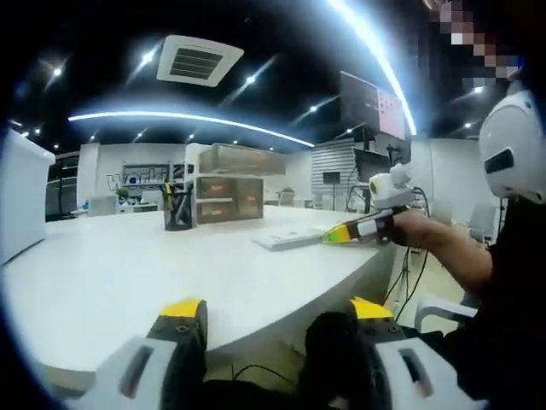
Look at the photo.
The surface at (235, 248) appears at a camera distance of 0.3 meters.
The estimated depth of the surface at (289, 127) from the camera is 4.4 meters.
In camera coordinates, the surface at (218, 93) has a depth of 2.6 meters.
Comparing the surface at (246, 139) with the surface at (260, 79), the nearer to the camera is the surface at (260, 79).
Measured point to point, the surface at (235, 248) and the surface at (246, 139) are 5.5 meters apart.
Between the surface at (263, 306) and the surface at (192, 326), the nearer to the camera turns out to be the surface at (192, 326).
